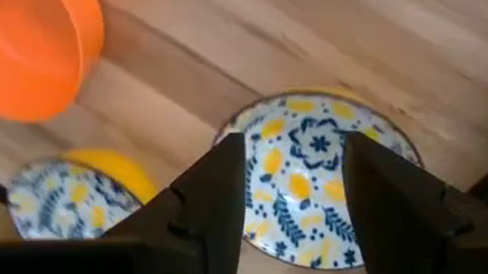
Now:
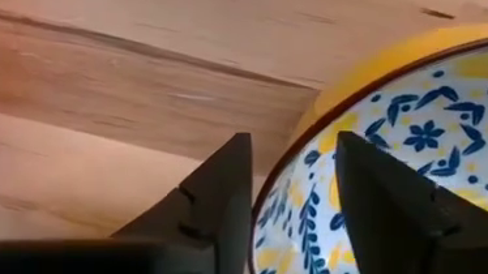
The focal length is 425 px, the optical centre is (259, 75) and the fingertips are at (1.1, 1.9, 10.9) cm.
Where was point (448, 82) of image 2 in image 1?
[331, 116]
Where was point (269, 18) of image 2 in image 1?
[259, 60]
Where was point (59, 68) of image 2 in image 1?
[153, 52]
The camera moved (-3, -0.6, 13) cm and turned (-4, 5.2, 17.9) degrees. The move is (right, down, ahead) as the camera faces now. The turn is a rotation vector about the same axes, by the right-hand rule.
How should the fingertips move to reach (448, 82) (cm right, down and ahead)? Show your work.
In image 1: (331, 116)
Lens distortion: small
Corrected for the turn = (331, 116) rotated by (4, -5.2, -17.9) degrees = (297, 69)
Parallax in x = 297 - 448 = -151 px
Pixels from centre = 297 - 259 = 38 px
Depth = (focal length · move right - pixels from centre · move ahead) / parallax = (425 · (-3) - 38 · 13) / (-151) = (-1275 - 494) / (-151) = -1769 / (-151) = 11.7 cm
Right of the camera = (x - centre x) · depth / focal length = (448 - 259) · 11.7 / 425 = 5.2 cm
Down from the camera = (y - centre y) · depth / focal length = (82 - 75) · 11.7 / 425 = 0.2 cm
From the fingertips = (right, down, depth) - fingertips = (5.2, 0.2, 11.7) - (1.1, 1.9, 10.9) = (4.1, -1.7, 0.8) cm
Would closing now pinch that exact spot? maybe
